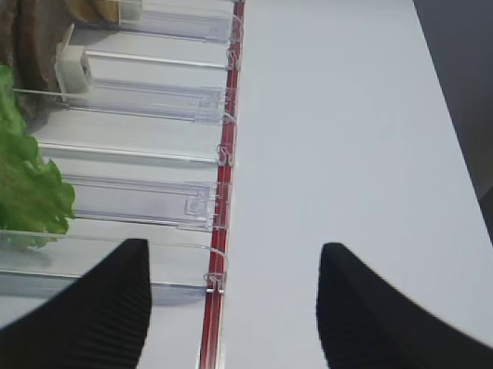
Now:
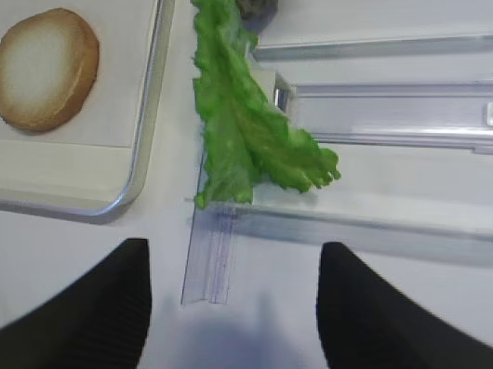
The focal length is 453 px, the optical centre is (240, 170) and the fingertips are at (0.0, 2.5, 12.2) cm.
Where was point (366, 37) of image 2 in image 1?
[112, 150]
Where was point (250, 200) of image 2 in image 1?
out of view
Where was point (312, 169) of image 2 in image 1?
[52, 218]
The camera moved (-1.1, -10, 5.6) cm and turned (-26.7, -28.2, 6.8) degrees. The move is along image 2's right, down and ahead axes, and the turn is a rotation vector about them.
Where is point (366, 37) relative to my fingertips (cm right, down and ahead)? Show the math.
In image 1: (112, 150)
Lens distortion: small
Corrected for the turn = (112, 150) rotated by (26.7, 28.2, -6.8) degrees = (326, -81)
Shift in y = -81 − 37 = -118 px
Pixels from centre = -81 − 170 = -251 px
Depth = (focal length × move down − pixels from centre × move ahead) / shift = (453 × (-10) − (-251) × 5.6) / (-118) = (-4530 − (-1405.6)) / (-118) = -3124.4 / (-118) = 26.5 cm
Right of the camera = (x − centre x) × depth / focal length = (366 − 240) × 26.5 / 453 = 7.4 cm
Down from the camera = (y − centre y) × depth / focal length = (37 − 170) × 26.5 / 453 = -7.8 cm
Offset = (right, down, depth) − fingertips = (7.4, -7.8, 26.5) − (0.0, 2.5, 12.2) = (7.4, -10.3, 14.3) cm
Between the fingers? no
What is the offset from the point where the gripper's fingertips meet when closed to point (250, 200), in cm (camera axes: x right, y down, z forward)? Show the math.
In image 1: out of view, so can't triangulate
Depth by eye ≈ 25.1 cm
Right of the camera = (x − centre x) × depth / focal length = (250 − 240) × 25.1 / 453 = 0.6 cm
Down from the camera = (y − centre y) × depth / focal length = (200 − 170) × 25.1 / 453 = 1.7 cm
Offset = (right, down, depth) − fingertips = (0.6, 1.7, 25.1) − (0.0, 2.5, 12.2) = (0.6, -0.8, 12.9) cm
Between the fingers? no
